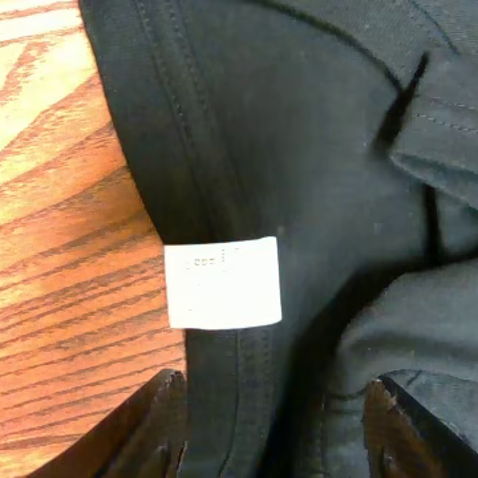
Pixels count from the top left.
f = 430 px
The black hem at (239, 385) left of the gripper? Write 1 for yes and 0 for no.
1
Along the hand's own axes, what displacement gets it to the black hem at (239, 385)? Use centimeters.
1.2 cm to the left, then 2.9 cm down, then 3.2 cm forward
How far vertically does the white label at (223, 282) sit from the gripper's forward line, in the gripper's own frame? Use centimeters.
0.4 cm up
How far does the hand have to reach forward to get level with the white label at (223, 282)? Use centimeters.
4.0 cm
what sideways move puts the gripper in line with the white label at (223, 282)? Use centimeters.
1.6 cm to the left
